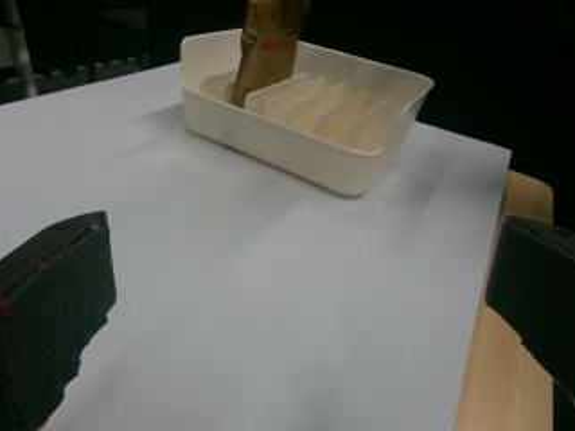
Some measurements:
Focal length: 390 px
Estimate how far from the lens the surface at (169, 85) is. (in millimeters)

~533 mm

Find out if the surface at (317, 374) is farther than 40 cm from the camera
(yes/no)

no

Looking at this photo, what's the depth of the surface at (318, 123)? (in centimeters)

~35 cm

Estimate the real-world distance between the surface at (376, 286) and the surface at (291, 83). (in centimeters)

~25 cm

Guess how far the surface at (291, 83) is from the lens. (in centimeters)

~43 cm

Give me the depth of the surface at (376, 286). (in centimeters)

~28 cm

